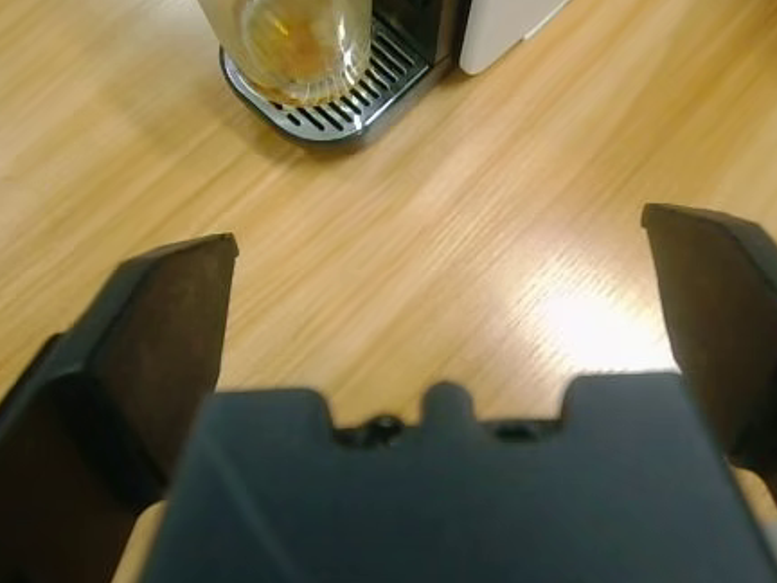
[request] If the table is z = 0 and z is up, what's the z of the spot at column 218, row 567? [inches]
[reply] ~7.9 inches
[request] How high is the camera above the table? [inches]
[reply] ~9.9 inches
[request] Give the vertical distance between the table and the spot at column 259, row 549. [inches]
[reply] ~7.9 inches
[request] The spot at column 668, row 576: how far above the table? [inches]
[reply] ~8.2 inches
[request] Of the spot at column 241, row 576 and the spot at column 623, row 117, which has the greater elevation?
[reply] the spot at column 241, row 576
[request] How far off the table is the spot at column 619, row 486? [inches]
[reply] ~8.0 inches
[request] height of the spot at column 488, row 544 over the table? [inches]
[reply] ~8.0 inches
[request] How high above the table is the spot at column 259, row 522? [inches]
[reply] ~7.9 inches
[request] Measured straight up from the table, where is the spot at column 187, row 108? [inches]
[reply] ~0.0 inches
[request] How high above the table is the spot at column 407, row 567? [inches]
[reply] ~8.0 inches
